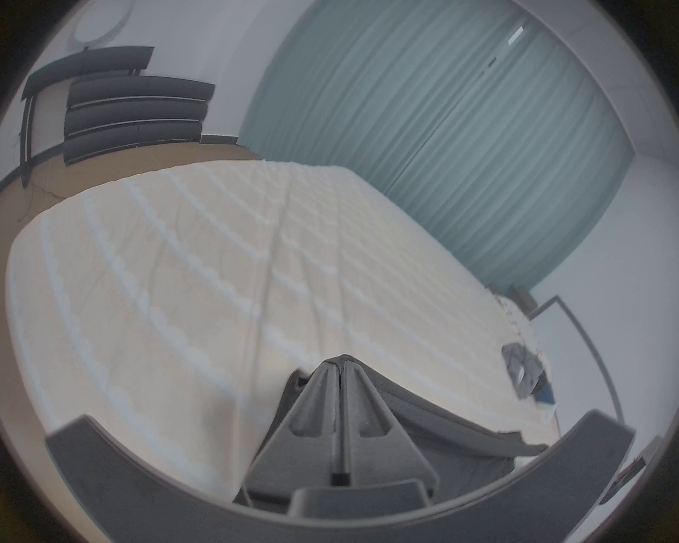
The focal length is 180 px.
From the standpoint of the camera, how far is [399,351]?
269mm

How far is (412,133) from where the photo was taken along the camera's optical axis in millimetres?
1160

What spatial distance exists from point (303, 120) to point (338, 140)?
0.43 meters

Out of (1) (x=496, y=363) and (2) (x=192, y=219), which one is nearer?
(2) (x=192, y=219)

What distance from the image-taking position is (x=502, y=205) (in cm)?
112.0

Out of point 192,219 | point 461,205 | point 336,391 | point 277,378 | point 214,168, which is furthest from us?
point 461,205

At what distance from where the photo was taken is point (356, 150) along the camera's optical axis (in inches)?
54.30

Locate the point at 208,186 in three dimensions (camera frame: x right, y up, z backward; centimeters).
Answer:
(-24.2, 15.8, -27.7)

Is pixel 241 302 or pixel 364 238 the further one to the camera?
pixel 364 238

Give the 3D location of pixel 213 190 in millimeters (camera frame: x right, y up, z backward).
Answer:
(-231, 149, -278)

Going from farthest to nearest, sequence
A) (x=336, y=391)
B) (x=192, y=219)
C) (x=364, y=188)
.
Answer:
(x=364, y=188), (x=192, y=219), (x=336, y=391)

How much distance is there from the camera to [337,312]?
0.25 m

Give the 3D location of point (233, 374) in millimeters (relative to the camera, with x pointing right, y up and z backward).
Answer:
(-94, -91, -136)

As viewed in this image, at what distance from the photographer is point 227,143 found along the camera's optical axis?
1686 mm

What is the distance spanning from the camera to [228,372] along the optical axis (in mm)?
135

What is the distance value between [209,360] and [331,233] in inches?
12.90

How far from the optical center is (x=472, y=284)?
93.9cm

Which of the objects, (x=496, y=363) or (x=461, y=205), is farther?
(x=461, y=205)

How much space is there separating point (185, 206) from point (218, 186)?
97 mm

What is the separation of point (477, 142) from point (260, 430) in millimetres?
1798

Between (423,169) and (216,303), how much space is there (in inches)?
62.42

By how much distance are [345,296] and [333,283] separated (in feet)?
0.09

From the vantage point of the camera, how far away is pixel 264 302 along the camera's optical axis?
0.666ft
